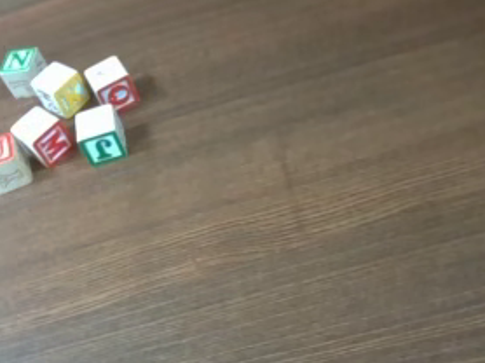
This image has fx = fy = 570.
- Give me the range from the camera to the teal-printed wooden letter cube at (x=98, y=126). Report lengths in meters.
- Roughly 0.425 meters
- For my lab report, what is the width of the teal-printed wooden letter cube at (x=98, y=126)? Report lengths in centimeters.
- Roughly 3.4 centimeters
